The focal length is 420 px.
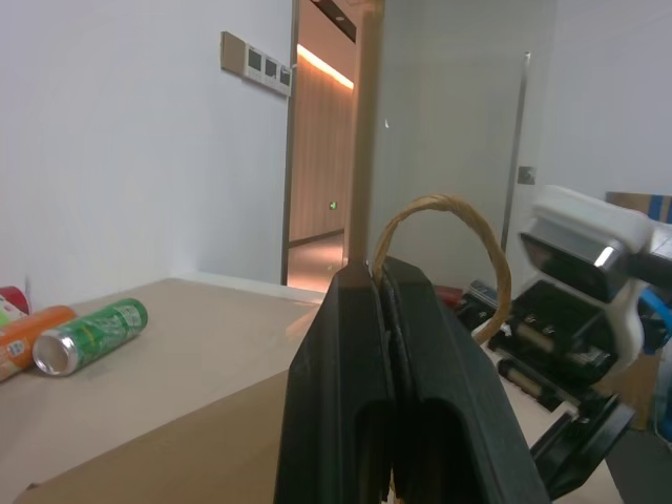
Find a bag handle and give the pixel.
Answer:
(447, 203)

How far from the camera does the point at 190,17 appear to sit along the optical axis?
88.1cm

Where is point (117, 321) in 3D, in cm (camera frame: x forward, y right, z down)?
(53.2, -28.4, 9.2)

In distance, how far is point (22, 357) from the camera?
455mm

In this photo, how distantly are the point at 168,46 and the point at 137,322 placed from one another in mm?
589

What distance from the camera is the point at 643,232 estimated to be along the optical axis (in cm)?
15.5

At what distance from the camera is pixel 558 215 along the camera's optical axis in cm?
16.3

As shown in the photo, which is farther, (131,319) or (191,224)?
(191,224)

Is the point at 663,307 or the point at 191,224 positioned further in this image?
the point at 191,224

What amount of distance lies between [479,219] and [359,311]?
4.1 cm

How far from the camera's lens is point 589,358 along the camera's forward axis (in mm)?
179

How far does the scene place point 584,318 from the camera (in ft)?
0.583

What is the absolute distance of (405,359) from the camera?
0.201 ft

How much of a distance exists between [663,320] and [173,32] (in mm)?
952

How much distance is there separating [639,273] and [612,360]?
0.047 meters

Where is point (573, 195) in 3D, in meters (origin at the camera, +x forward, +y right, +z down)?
(0.165, 0.096, -0.022)

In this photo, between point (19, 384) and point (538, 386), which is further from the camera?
point (19, 384)

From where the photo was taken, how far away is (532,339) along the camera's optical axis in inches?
7.37
